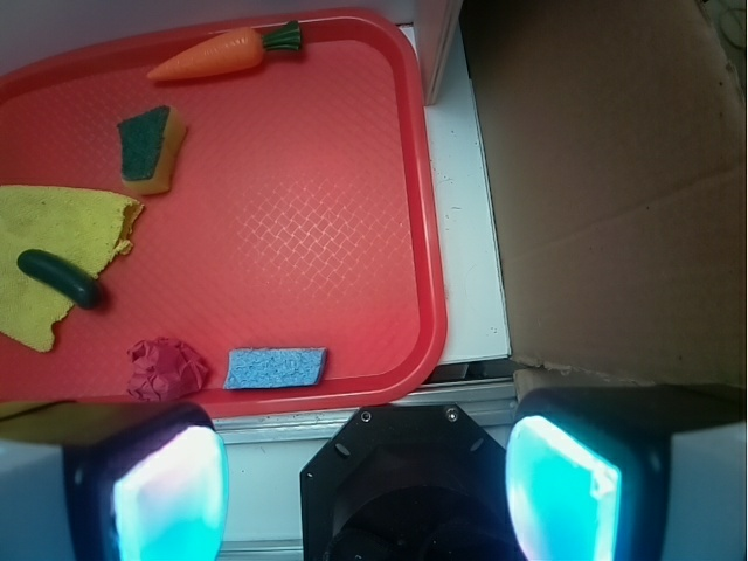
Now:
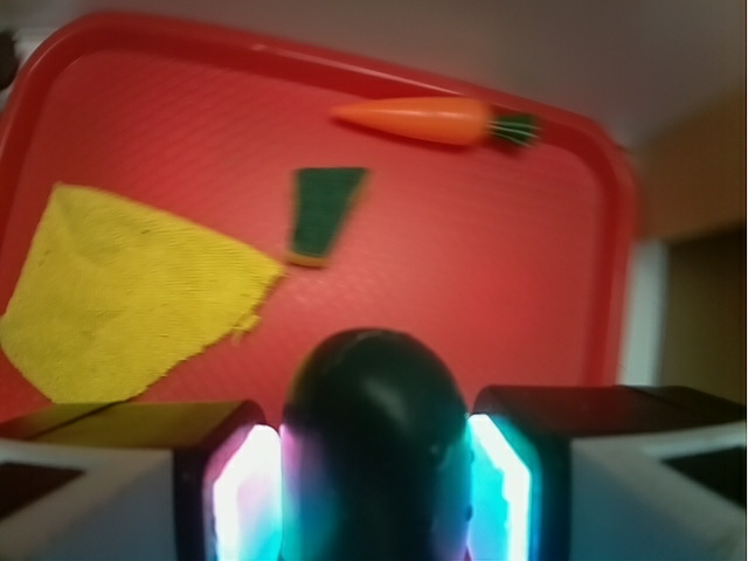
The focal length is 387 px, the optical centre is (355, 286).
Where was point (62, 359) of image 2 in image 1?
[12, 308]
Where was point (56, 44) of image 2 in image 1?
out of view
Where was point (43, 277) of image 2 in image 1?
out of view
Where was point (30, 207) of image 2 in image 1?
out of view
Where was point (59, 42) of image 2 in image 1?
out of view
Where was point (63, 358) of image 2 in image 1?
[12, 307]
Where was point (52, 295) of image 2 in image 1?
out of view
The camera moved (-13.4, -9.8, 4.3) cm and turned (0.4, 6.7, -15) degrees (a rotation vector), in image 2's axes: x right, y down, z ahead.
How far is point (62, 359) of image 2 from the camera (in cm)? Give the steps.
Same point in image 1: (12, 308)
Lens distortion: too large to triangulate
Depth by eye ≈ 21.0 cm
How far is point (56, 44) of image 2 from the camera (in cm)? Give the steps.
Same point in image 1: out of view, so can't triangulate
Depth by eye ≈ 20.7 cm
